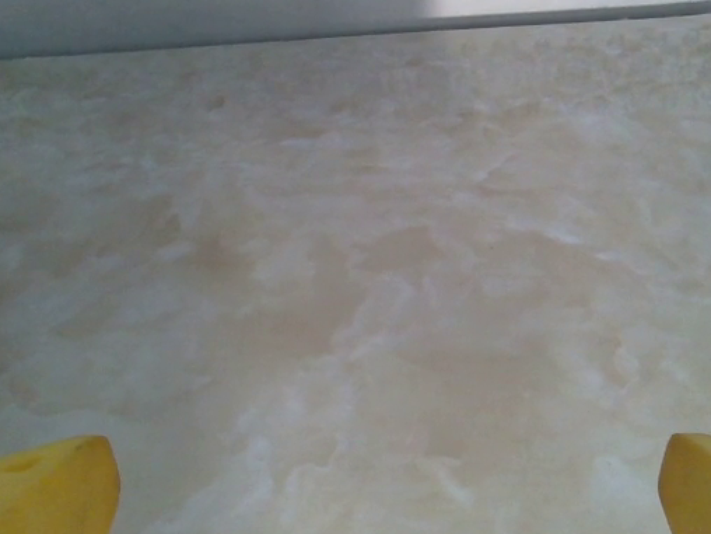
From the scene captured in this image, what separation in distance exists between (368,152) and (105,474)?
0.229 m

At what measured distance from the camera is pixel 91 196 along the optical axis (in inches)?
11.60

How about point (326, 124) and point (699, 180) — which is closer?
point (699, 180)

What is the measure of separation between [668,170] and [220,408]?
232mm

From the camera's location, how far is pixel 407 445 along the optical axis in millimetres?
182

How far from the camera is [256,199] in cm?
27.8

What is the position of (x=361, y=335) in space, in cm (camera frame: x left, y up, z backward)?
(-0.3, -2.6, -21.4)

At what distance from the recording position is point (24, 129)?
13.80 inches

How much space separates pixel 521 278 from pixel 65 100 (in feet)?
1.053

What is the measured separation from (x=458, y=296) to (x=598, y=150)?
12.3cm

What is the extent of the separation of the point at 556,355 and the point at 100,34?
438 mm

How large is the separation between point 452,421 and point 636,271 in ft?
0.337

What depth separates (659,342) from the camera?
19.6 cm

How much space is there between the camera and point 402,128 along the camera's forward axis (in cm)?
30.8

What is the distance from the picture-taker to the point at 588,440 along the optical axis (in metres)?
0.175

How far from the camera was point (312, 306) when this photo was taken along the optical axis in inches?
8.93

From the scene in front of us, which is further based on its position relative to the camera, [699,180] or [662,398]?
[699,180]

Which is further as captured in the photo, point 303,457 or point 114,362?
point 114,362

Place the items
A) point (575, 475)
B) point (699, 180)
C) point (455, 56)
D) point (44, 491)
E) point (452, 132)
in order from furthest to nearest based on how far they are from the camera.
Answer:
point (455, 56) > point (452, 132) > point (699, 180) > point (575, 475) > point (44, 491)

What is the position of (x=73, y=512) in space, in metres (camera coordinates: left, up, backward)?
(0.042, -0.037, -0.085)

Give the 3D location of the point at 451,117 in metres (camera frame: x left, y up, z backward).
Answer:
(-0.055, 0.086, -0.311)

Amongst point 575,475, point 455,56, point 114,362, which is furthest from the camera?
point 455,56

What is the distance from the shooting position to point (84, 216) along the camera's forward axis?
0.284 meters
